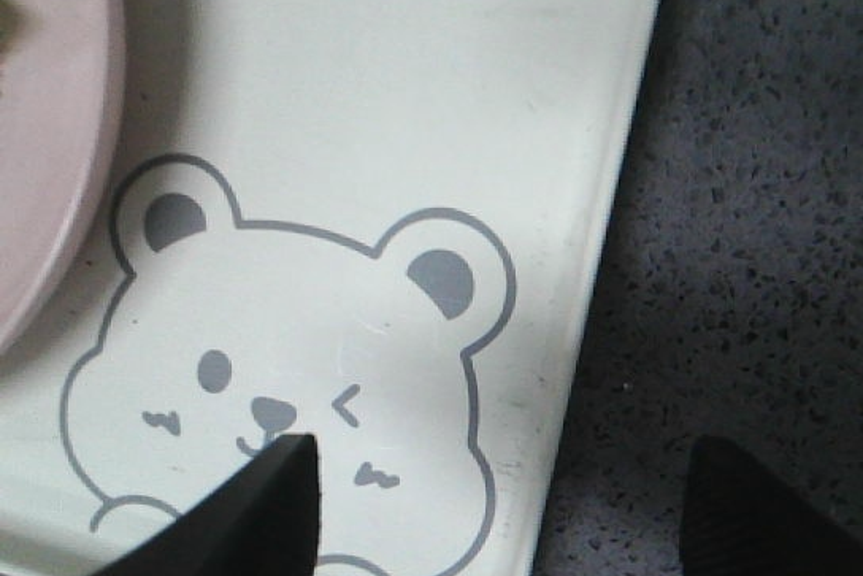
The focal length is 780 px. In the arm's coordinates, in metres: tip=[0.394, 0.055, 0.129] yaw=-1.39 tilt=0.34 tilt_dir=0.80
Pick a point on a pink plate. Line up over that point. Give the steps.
Pink plate: pixel (61, 8)
Where the gripper would land: (552, 411)
Offset right in the image ≈ -0.127 m
Offset up in the image ≈ 0.093 m
Image right, in the arm's axes = (cos(yaw), sin(yaw)) = (cos(-1.39), sin(-1.39)) = (0.180, -0.984)
Image up, in the arm's axes = (-sin(yaw), cos(yaw)) = (0.984, 0.180)
Move = offset right × image right + offset up × image up = -0.127 × (0.180, -0.984) + 0.093 × (0.984, 0.180) = (0.069, 0.142) m
New position = tip + move = (0.394, 0.055) + (0.069, 0.142) = (0.463, 0.197) m
Distance to move = √(0.069² + 0.142²) = 0.158 m
Already lined up (within 0.02 m)? 0.158 ≥ 0.02, so no
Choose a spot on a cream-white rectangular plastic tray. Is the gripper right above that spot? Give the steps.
Cream-white rectangular plastic tray: pixel (343, 243)
Where the gripper would land: (552, 411)
Offset right in the image ≈ -0.053 m
Offset up in the image ≈ 0.036 m
Image right, in the arm's axes = (cos(yaw), sin(yaw)) = (cos(-1.39), sin(-1.39)) = (0.180, -0.984)
Image up, in the arm's axes = (-sin(yaw), cos(yaw)) = (0.984, 0.180)
Move = offset right × image right + offset up × image up = -0.053 × (0.180, -0.984) + 0.036 × (0.984, 0.180) = (0.026, 0.059) m
New position = tip + move = (0.394, 0.055) + (0.026, 0.059) = (0.420, 0.114) m
Distance to move = √(0.026² + 0.059²) = 0.064 m
Lined up (within 0.02 m)? 0.064 ≥ 0.02, so no
